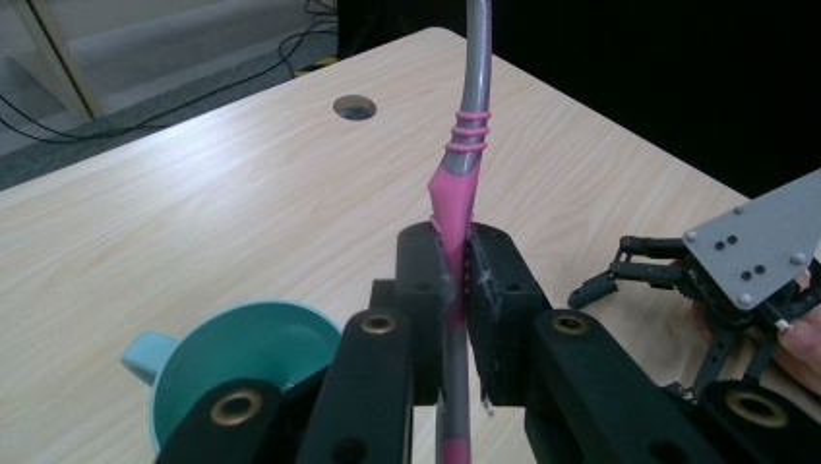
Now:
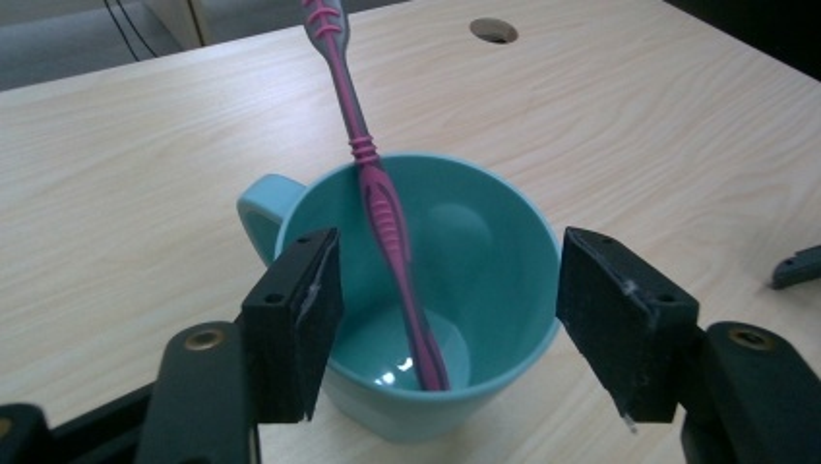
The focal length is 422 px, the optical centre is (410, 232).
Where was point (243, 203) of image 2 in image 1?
[124, 360]
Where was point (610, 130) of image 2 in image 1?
hidden
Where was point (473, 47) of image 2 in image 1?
[336, 127]
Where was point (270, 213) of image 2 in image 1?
[146, 367]
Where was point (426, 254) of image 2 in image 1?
[288, 355]
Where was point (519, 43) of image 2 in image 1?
[377, 117]
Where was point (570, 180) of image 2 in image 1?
hidden
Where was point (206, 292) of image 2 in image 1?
[110, 411]
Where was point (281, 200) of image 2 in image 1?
[156, 355]
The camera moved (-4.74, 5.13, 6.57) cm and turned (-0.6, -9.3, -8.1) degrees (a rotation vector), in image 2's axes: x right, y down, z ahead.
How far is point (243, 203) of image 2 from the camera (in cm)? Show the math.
Match in image 1: (124, 360)
Lens distortion: small
Corrected for the turn = (124, 360) rotated by (0.6, 9.3, 8.1) degrees = (202, 311)
Disparity in y = 311 - 203 = 108 px
Pixels from centre = 311 - 232 = 79 px
Depth = (focal length * move down - pixels from centre * move ahead) / disparity = (422 * 5.13 - 79 * 6.57) / 108 = (2164.86 - 519.03) / 108 = 1645.83 / 108 = 15.2 cm
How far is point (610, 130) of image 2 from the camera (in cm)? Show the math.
Match in image 1: hidden, so can't triangulate
Estimated depth ~ 34.0 cm
